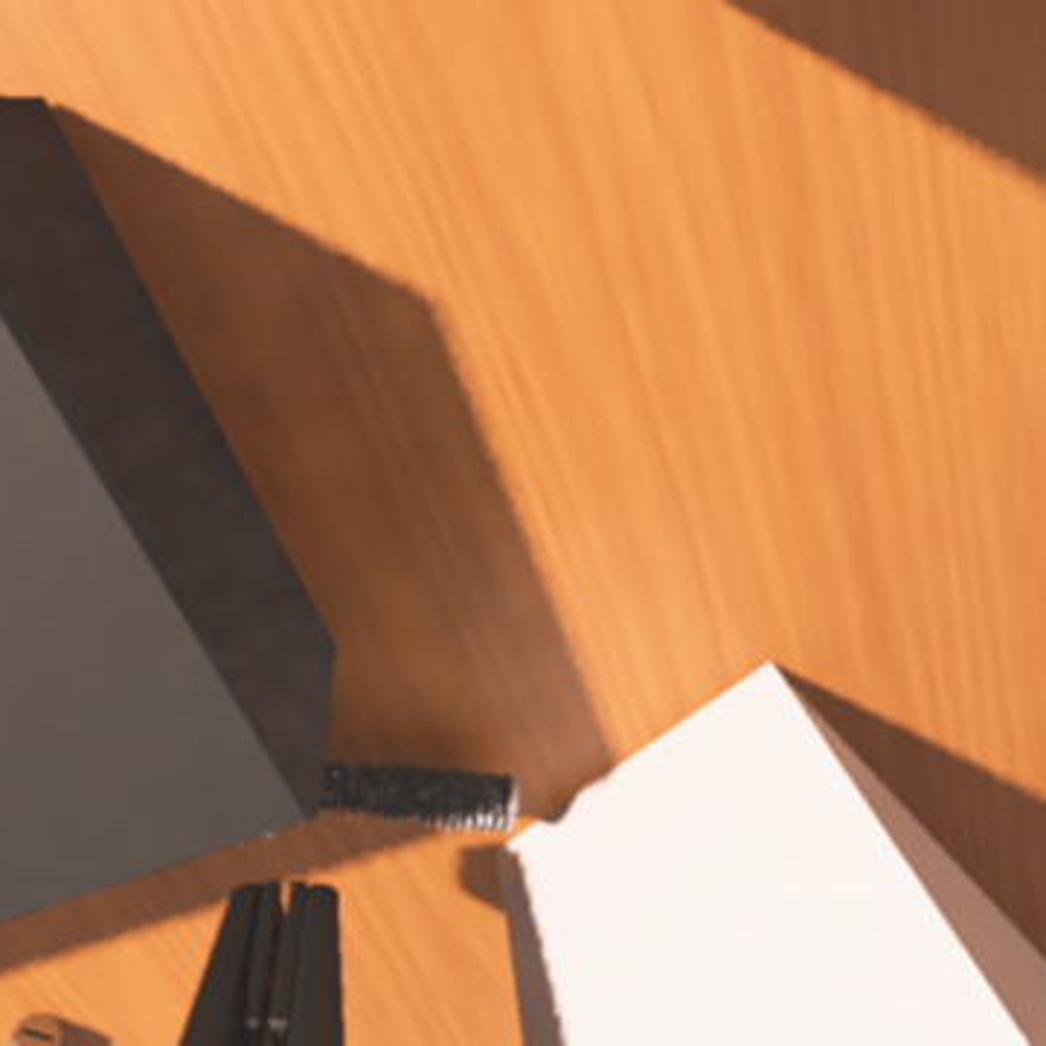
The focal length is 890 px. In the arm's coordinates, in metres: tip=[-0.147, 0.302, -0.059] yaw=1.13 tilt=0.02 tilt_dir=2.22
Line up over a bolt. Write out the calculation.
Bolt: pixel (419, 794)
Going straight down, the gripper lands at: (305, 780)
Offset right in the picture ≈ 0.016 m
Offset up in the picture ≈ 0.004 m
Picture right, in the arm's axes = (cos(yaw), sin(yaw)) = (cos(1.13), sin(1.13)) = (0.427, 0.904)
Picture up, in the arm's axes = (-sin(yaw), cos(yaw)) = (-0.904, 0.427)
Move = offset right × picture right + offset up × picture up = 0.016 × (0.427, 0.904) + 0.004 × (-0.904, 0.427) = (0.003, 0.016) m
New position = tip + move = (-0.147, 0.302) + (0.003, 0.016) = (-0.144, 0.318) m
Distance to move = √(0.003² + 0.016²) = 0.016 m
Lined up before the move (within 0.02 m)? 0.016 < 0.02, so yes
